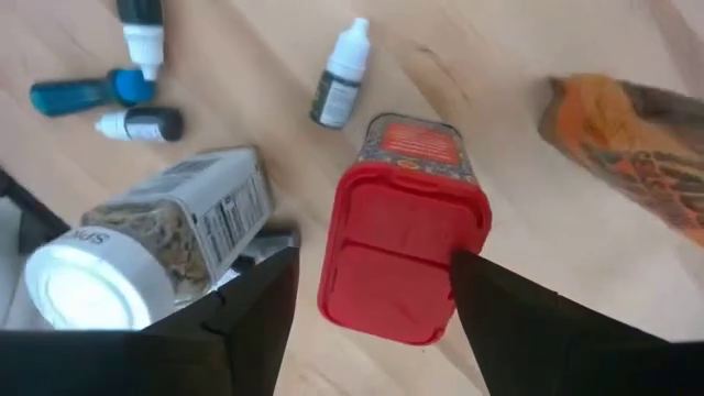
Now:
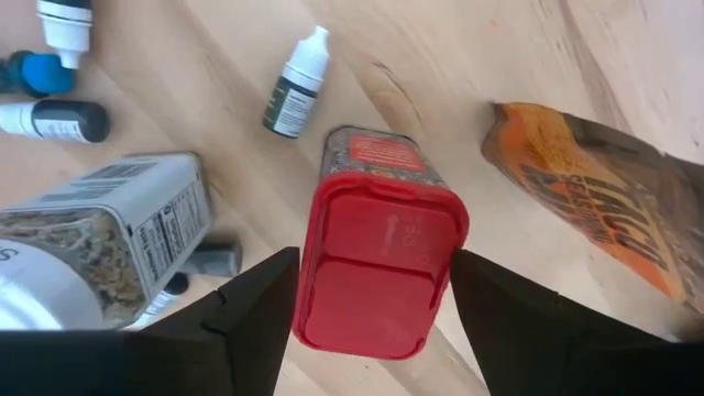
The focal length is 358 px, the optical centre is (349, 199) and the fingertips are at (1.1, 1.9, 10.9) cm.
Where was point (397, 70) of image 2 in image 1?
[441, 53]
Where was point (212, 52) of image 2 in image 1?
[265, 52]
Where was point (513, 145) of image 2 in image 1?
[571, 122]
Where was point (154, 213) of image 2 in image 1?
[216, 203]
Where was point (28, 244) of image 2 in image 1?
[116, 230]
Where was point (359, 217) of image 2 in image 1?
[379, 206]
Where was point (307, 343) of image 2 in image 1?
[331, 320]
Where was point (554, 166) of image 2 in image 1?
[617, 143]
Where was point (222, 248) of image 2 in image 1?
[282, 233]
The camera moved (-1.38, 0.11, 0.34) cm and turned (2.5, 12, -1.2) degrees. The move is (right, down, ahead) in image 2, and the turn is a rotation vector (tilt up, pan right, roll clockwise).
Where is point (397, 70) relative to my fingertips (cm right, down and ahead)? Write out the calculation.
Match in image 1: (441, 53)
Lens distortion: small
Without the rotation = (441, 53) rotated by (-2.5, -12, 1.2) degrees = (366, 76)
Shift in x = 366 − 397 = -31 px
Pixels from centre = 366 − 349 = 17 px
Depth = (focal length × move right − pixels from centre × move ahead) / shift = (358 × (-1.38) − 17 × 0.34) / (-31) = (-494.04 − 5.78) / (-31) = -499.82 / (-31) = 16.1 cm
Right of the camera = (x − centre x) × depth / focal length = (397 − 349) × 16.1 / 358 = 2.2 cm
Down from the camera = (y − centre y) × depth / focal length = (70 − 199) × 16.1 / 358 = -5.8 cm
Offset = (right, down, depth) − fingertips = (2.2, -5.8, 16.1) − (1.1, 1.9, 10.9) = (1.1, -7.7, 5.2) cm
Would closing now pinch that exact spot? no
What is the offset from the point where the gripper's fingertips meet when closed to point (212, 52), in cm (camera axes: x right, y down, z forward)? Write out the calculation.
Match in image 1: (265, 52)
Lens distortion: small
Without the rotation = (265, 52) rotated by (-2.5, -12, 1.2) degrees = (186, 57)
Shift in x = 186 − 212 = -26 px
Pixels from centre = 186 − 349 = -163 px
Depth = (focal length × move right − pixels from centre × move ahead) / shift = (358 × (-1.38) − (-163) × 0.34) / (-26) = (-494.04 − (-55.42)) / (-26) = -438.62 / (-26) = 16.9 cm
Right of the camera = (x − centre x) × depth / focal length = (212 − 349) × 16.9 / 358 = -6.5 cm
Down from the camera = (y − centre y) × depth / focal length = (52 − 199) × 16.9 / 358 = -6.9 cm
Offset = (right, down, depth) − fingertips = (-6.5, -6.9, 16.9) − (1.1, 1.9, 10.9) = (-7.6, -8.8, 6.0) cm
Would closing now pinch that exact spot? no
